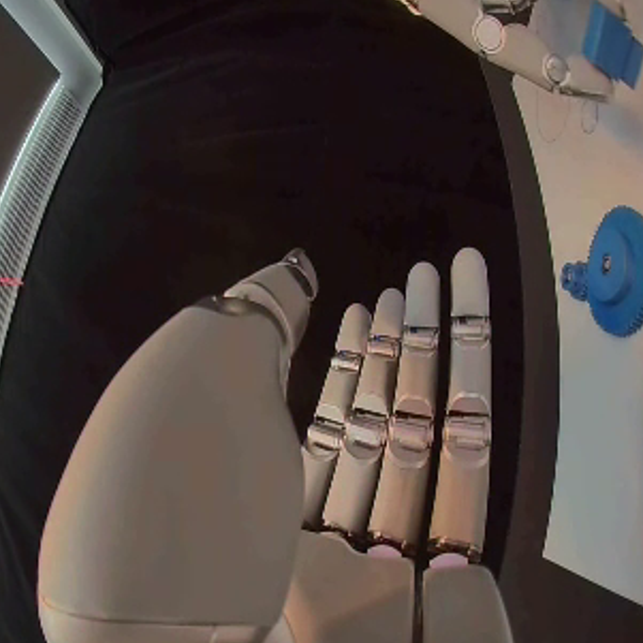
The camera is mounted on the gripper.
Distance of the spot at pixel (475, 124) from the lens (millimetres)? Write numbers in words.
six hundred ninety-two millimetres
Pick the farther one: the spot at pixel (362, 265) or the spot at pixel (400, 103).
the spot at pixel (400, 103)
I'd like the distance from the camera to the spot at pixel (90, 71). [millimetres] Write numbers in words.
one thousand nineteen millimetres
